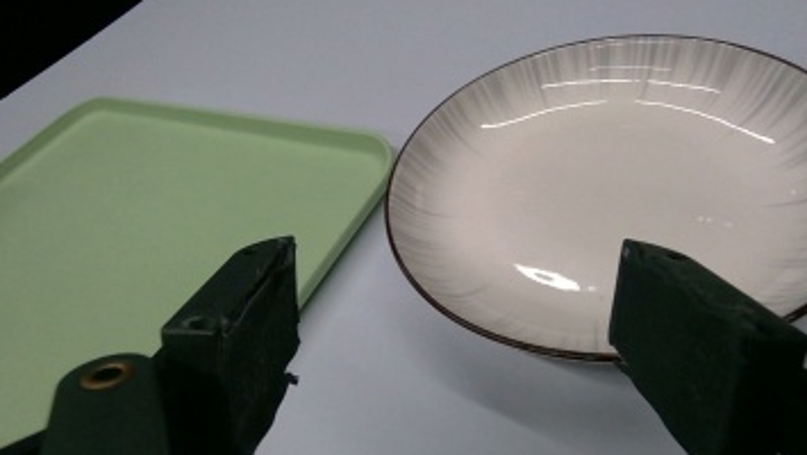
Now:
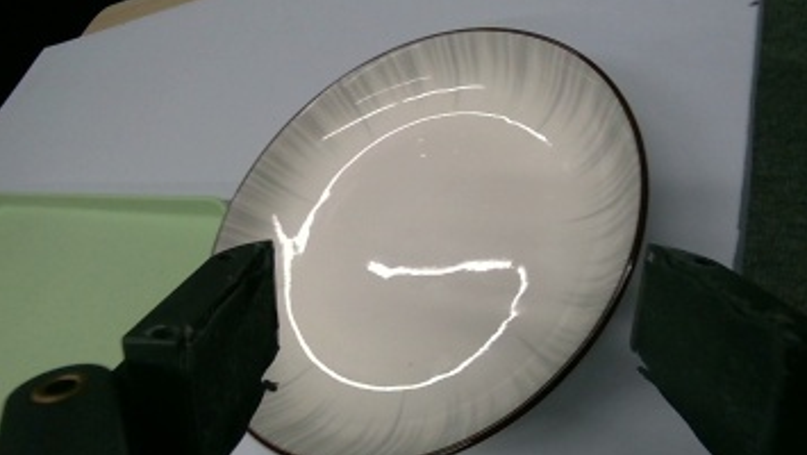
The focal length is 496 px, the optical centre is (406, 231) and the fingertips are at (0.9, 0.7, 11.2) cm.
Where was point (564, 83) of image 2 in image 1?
[776, 91]
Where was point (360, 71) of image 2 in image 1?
[555, 52]
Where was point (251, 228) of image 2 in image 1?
[426, 161]
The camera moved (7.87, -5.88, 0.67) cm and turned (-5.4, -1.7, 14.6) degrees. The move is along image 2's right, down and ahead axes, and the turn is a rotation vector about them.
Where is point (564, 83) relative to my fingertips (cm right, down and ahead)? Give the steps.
Match in image 1: (776, 91)
Lens distortion: small
Without the rotation = (776, 91) rotated by (5.4, 1.7, -14.6) degrees = (759, -62)
Shift in x = 759 - 564 = 195 px
Pixels from centre = 759 - 406 = 353 px
Depth = (focal length * move right - pixels from centre * move ahead) / shift = (496 * 7.87 - 353 * 0.67) / 195 = (3903.52 - 236.51) / 195 = 3667.01 / 195 = 18.8 cm
Right of the camera = (x - centre x) * depth / focal length = (564 - 406) * 18.8 / 496 = 6.0 cm
Down from the camera = (y - centre y) * depth / focal length = (83 - 231) * 18.8 / 496 = -5.6 cm
From the fingertips = (right, down, depth) - fingertips = (6.0, -5.6, 18.8) - (0.9, 0.7, 11.2) = (5.1, -6.3, 7.6) cm
If I closed now, would that point be between the fingertips? no
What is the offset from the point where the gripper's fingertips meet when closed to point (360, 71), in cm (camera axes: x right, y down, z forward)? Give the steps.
Match in image 1: (555, 52)
Lens distortion: small
Without the rotation = (555, 52) rotated by (5.4, 1.7, -14.6) degrees = (519, -40)
Shift in x = 519 - 360 = 159 px
Pixels from centre = 519 - 406 = 113 px
Depth = (focal length * move right - pixels from centre * move ahead) / shift = (496 * 7.87 - 113 * 0.67) / 159 = (3903.52 - 75.71) / 159 = 3827.81 / 159 = 24.1 cm
Right of the camera = (x - centre x) * depth / focal length = (360 - 406) * 24.1 / 496 = -2.2 cm
Down from the camera = (y - centre y) * depth / focal length = (71 - 231) * 24.1 / 496 = -7.8 cm
From the fingertips = (right, down, depth) - fingertips = (-2.2, -7.8, 24.1) - (0.9, 0.7, 11.2) = (-3.1, -8.5, 12.9) cm
If I closed now, would that point be between the fingertips? no
